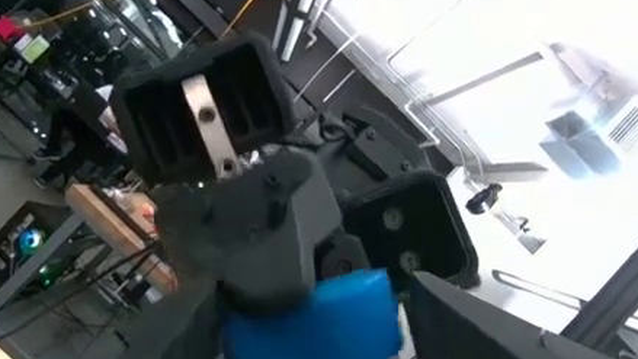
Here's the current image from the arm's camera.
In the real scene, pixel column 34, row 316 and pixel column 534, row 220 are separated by 15 ft, point to point.
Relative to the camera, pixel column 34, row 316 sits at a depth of 7 ft.
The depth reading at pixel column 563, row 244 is 14 ft.
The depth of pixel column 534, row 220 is 16 ft.
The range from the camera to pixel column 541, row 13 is 10 ft.
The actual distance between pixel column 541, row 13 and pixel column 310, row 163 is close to 11 ft.
